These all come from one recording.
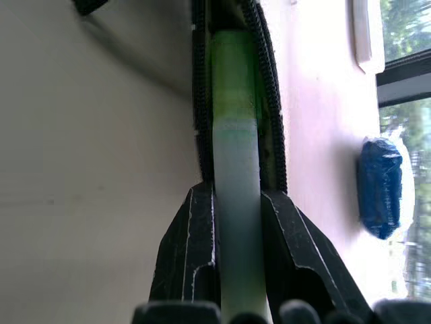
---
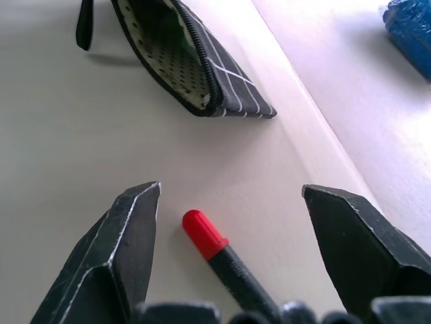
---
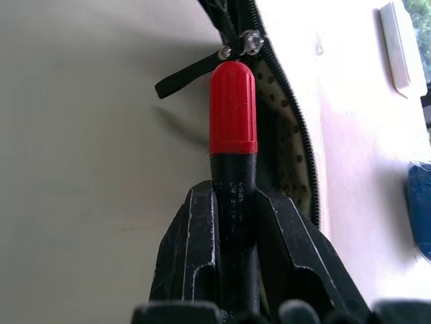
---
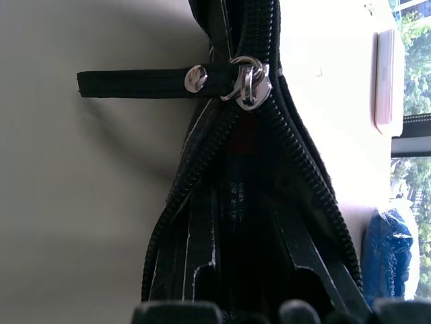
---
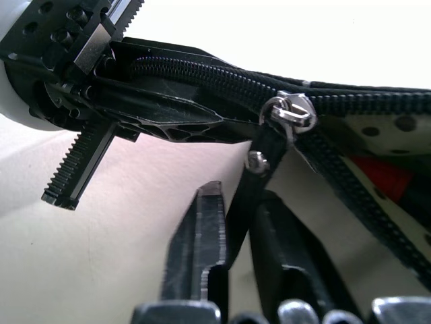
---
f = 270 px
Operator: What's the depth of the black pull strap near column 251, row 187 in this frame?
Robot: 7.2 cm
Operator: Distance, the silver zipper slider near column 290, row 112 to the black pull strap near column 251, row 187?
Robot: 2.2 cm
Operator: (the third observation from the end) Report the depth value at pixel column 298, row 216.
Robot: 7.3 cm
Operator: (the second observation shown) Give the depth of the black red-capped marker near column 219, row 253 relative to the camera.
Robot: 16.6 cm
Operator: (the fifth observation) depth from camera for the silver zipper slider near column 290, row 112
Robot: 6.5 cm
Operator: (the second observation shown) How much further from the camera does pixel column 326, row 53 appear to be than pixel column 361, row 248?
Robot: 25.5 cm
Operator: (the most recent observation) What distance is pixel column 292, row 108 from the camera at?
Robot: 6.6 cm
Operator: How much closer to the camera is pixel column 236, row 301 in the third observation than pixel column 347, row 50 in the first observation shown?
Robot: 34.9 cm
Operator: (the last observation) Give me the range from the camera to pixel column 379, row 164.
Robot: 7.1 cm
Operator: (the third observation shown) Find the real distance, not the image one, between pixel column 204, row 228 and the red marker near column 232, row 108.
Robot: 4.4 cm
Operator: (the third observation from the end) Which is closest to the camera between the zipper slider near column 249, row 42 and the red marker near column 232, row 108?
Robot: The red marker
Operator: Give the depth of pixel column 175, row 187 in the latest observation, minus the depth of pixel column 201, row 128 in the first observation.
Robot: 7.2 cm
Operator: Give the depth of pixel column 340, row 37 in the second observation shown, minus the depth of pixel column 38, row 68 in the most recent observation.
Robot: 25.8 cm
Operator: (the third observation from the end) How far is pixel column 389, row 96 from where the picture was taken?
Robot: 44.6 cm
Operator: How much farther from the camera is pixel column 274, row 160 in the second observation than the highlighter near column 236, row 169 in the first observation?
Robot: 13.9 cm
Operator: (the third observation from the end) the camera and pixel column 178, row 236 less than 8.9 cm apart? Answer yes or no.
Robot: Yes
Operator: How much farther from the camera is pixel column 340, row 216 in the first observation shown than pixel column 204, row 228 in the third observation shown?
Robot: 25.7 cm
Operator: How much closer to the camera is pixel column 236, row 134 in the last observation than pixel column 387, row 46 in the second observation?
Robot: 27.6 cm
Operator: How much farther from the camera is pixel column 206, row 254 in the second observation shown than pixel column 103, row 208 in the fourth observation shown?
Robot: 6.1 cm
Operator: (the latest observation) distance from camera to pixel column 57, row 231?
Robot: 16.6 cm
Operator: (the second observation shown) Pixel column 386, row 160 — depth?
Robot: 26.0 cm
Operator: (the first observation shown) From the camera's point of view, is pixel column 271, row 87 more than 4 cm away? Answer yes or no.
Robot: Yes
